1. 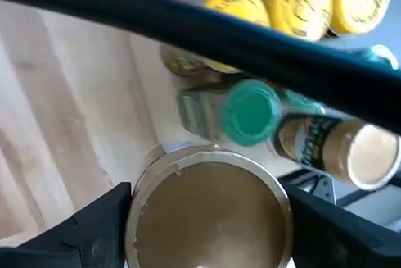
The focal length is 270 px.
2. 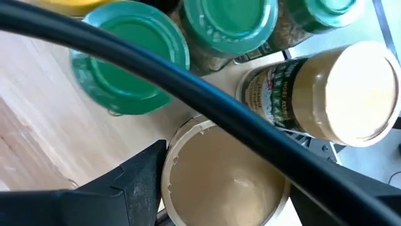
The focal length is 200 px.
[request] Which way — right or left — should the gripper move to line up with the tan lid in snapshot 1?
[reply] Right.
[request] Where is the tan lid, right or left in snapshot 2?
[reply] Right.
